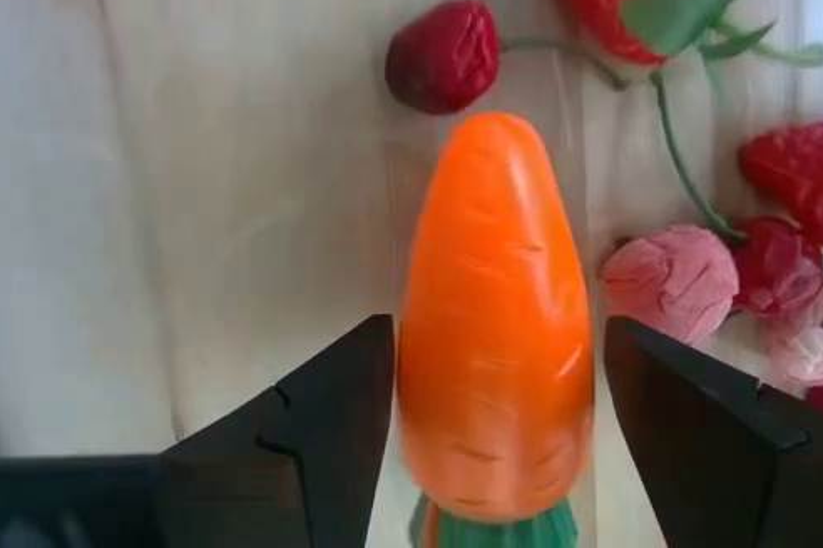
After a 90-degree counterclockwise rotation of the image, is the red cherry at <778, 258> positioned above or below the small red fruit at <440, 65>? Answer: Above.
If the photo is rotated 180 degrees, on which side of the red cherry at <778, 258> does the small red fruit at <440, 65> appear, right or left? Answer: Right.
